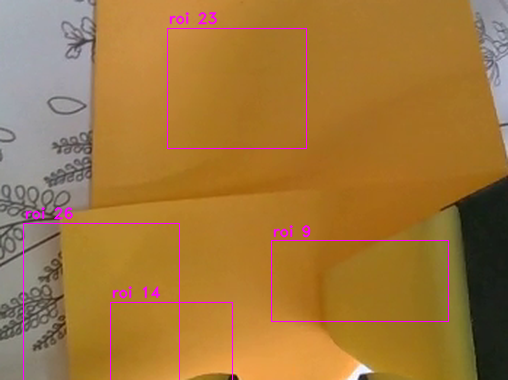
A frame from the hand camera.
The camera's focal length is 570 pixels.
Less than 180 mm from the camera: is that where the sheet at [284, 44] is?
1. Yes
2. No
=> 1. Yes
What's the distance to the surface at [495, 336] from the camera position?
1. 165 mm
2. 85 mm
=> 2. 85 mm
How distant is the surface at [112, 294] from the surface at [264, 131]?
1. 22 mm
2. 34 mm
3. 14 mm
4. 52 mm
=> 4. 52 mm
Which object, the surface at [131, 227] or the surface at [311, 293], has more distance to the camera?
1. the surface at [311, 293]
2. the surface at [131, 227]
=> 1. the surface at [311, 293]
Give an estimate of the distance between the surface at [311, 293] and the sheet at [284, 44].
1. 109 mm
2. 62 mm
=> 2. 62 mm
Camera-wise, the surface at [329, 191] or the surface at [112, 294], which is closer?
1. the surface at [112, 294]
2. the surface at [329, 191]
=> 1. the surface at [112, 294]
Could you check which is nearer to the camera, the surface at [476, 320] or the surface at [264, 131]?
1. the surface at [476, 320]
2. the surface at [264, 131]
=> 1. the surface at [476, 320]
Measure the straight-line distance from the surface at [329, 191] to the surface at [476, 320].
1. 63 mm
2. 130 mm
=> 1. 63 mm
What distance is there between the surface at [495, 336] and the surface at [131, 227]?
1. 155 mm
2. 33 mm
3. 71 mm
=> 3. 71 mm
